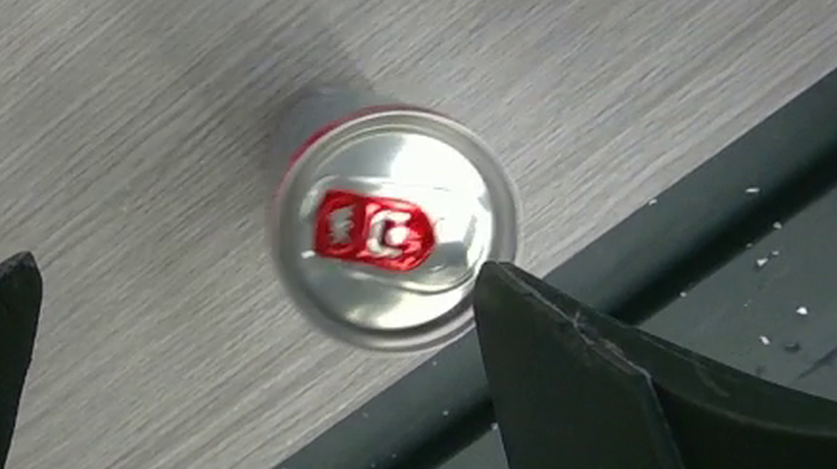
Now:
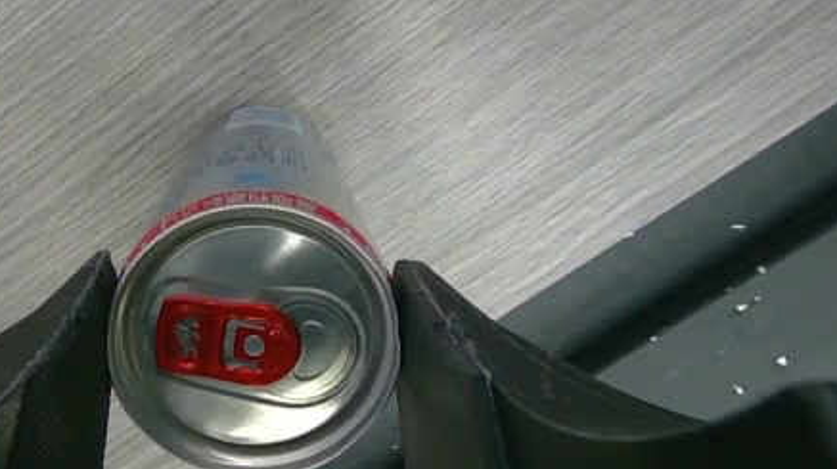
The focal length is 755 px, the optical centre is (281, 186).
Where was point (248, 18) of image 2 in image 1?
[303, 10]
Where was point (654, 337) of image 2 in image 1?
[683, 293]
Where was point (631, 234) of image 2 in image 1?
[655, 197]
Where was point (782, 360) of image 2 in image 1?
[802, 310]
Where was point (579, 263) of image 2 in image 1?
[611, 225]
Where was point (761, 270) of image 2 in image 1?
[777, 226]
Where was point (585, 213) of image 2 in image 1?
[613, 178]
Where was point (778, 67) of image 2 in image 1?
[779, 39]
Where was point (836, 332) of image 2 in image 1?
out of view
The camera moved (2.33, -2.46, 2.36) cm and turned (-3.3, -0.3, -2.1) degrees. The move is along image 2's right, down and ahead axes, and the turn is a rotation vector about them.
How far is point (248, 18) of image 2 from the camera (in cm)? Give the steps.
In image 1: (303, 10)
Lens distortion: small
Without the rotation = (303, 10) rotated by (3.3, 0.3, 2.1) degrees = (315, -36)
Disparity in x = 315 - 248 = 67 px
Pixels from centre = 315 - 281 = 34 px
Depth = (focal length * move right - pixels from centre * move ahead) / disparity = (755 * 2.33 - 34 * 2.36) / 67 = (1759.15 - 80.24) / 67 = 1678.91 / 67 = 25.1 cm
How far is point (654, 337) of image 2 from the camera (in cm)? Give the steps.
In image 1: (683, 293)
Lens distortion: small
Without the rotation = (683, 293) rotated by (3.3, 0.3, 2.1) degrees = (682, 264)
Disparity in y = 264 - 337 = -73 px
Pixels from centre = 264 - 186 = 78 px
Depth = (focal length * move down - pixels from centre * move ahead) / disparity = (755 * (-2.46) - 78 * 2.36) / (-73) = (-1857.3 - 184.08) / (-73) = -2041.38 / (-73) = 28.0 cm
